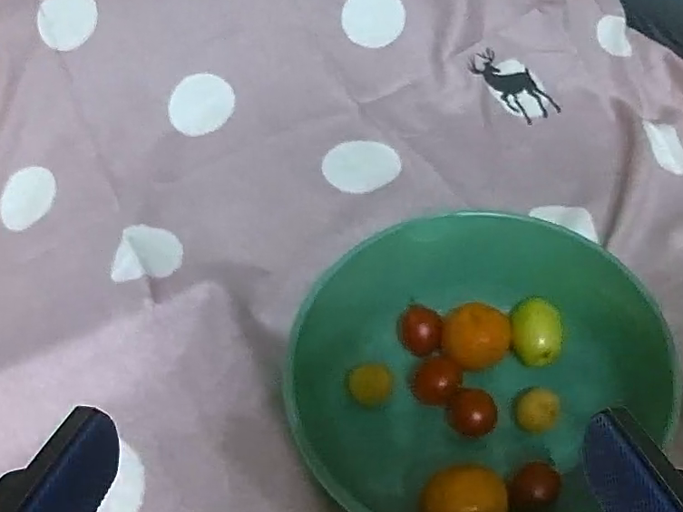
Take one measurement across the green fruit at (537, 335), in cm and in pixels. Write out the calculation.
True span ≈ 4.3 cm
Opposite edges: (535, 297), (540, 366)
Apparent span = √((540 − 535)² + (366 − 297)²) = 69 px
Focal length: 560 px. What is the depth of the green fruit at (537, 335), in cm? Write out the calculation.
Distance = focal length × true span / apparent span = 560 × 4.3 / 69 = 34.9 cm
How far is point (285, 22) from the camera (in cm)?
55.6
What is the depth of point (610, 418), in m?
0.099
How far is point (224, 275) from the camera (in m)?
0.407
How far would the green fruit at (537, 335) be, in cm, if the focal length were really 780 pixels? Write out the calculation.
Distance = focal length × true span / apparent span = 780 × 4.3 / 69 = 48.6 cm
